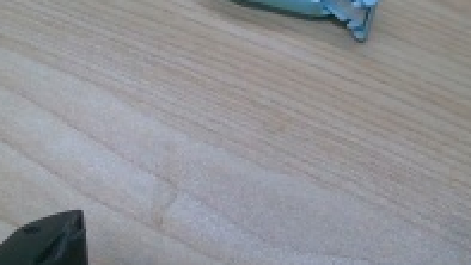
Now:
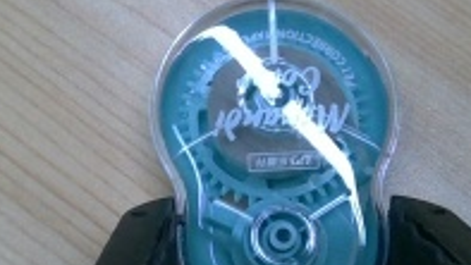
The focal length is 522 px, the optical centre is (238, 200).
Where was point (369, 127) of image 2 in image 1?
out of view
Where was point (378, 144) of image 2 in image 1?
out of view
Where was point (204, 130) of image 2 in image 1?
out of view
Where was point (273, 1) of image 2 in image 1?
out of view
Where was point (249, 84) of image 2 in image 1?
out of view
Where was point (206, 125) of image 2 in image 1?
out of view
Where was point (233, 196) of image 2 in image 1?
out of view
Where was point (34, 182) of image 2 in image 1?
out of view
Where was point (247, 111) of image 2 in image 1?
out of view
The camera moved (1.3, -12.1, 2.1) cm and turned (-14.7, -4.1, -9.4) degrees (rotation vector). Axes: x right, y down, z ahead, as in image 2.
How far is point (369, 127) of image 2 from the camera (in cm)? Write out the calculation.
In image 1: out of view, so can't triangulate
Depth by eye ~ 9.1 cm
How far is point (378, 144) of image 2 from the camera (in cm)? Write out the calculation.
In image 1: out of view, so can't triangulate
Depth by eye ~ 9.1 cm
